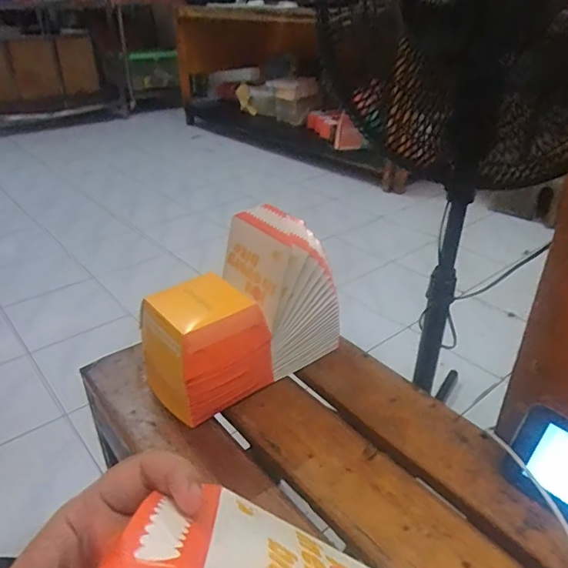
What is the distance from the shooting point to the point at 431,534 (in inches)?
16.11

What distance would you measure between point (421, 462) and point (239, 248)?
0.299 m

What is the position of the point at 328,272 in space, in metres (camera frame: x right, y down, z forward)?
(0.051, -0.013, 0.550)

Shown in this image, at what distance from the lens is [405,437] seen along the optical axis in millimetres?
502

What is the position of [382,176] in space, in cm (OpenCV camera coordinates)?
(49.1, -53.7, 241.1)

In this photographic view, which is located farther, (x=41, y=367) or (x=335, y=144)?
(x=335, y=144)

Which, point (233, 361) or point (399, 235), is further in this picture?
point (399, 235)

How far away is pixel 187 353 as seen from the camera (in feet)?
1.522

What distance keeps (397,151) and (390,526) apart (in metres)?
2.163

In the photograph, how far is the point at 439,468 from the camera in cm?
47.4

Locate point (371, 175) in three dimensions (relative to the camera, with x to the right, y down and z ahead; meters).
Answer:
(0.446, -0.552, 2.460)

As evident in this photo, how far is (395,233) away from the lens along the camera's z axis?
1.828 m

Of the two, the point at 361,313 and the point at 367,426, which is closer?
the point at 367,426

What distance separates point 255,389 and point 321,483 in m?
0.134

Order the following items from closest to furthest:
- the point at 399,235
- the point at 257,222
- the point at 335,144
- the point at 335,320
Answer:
the point at 257,222 < the point at 335,320 < the point at 399,235 < the point at 335,144

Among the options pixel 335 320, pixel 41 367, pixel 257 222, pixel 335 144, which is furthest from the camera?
pixel 335 144

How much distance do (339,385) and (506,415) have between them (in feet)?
0.581

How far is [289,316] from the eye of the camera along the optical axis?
54.4cm

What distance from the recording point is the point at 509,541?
413 millimetres

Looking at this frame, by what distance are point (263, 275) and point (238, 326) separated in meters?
0.069

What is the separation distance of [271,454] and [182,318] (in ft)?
0.569

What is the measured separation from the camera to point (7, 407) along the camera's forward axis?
129.1 cm

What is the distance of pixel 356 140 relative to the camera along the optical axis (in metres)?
2.496
